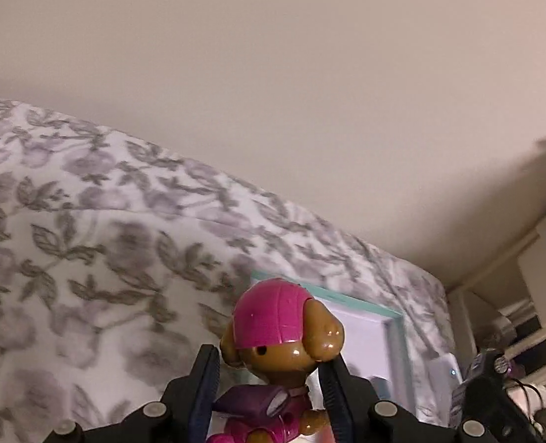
I wonder if the surface at [9, 299] is further away from the camera than the surface at [299, 331]. Yes or no? -> Yes
Tell me the depth offset from the surface at [224, 61] to the surface at [443, 310]. -> 13.8cm
Tell me how far into the scene the surface at [24, 187] sits, measured from the camera. -> 28.6cm
Give me the depth of the surface at [487, 298]. -> 61.7cm
Where along the depth axis is the surface at [203, 238], counting from the camera? -> 35.9cm
Length of the straight line joining the surface at [224, 61] and the surface at [203, 238]? -> 24.5cm
